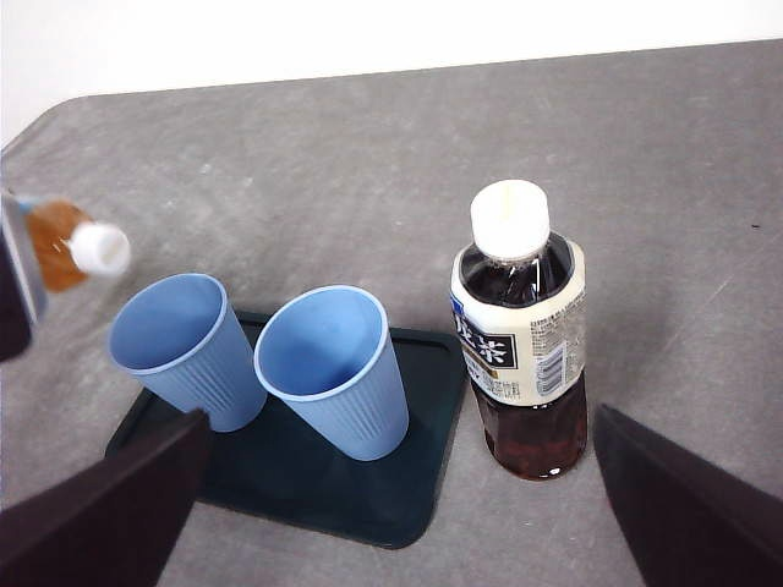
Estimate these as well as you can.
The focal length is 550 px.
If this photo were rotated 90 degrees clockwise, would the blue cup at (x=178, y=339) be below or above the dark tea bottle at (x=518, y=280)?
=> above
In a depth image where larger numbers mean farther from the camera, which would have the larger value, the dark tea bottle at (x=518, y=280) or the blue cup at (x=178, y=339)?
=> the blue cup
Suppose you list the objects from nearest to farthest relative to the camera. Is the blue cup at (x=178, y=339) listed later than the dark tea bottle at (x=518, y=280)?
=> yes
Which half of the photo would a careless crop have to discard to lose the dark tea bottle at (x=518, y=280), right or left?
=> right
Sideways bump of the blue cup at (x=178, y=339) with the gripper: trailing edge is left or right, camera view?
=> right
